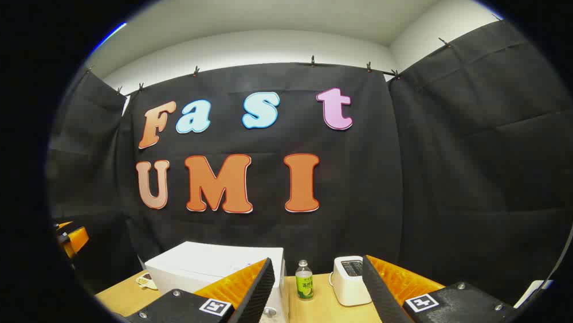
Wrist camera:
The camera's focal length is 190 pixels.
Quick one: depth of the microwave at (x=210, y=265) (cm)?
43.2 cm
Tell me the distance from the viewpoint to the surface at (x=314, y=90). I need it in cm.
94.0 cm
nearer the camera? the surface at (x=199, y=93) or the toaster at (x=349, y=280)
the toaster at (x=349, y=280)
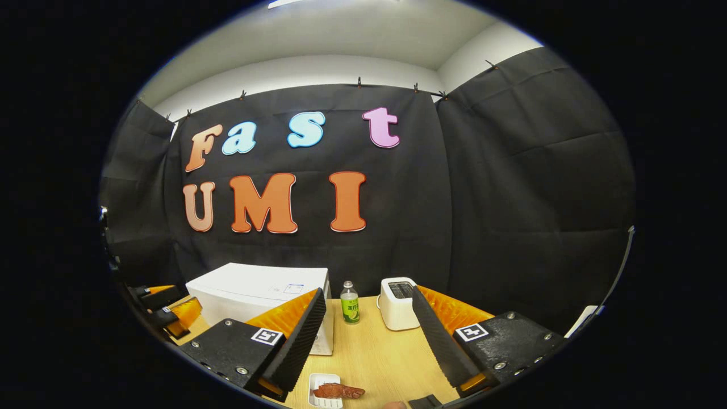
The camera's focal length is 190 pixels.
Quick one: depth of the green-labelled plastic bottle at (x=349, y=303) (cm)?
52.7 cm
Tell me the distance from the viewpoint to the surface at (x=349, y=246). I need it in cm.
82.4 cm
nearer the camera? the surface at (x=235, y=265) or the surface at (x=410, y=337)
the surface at (x=410, y=337)
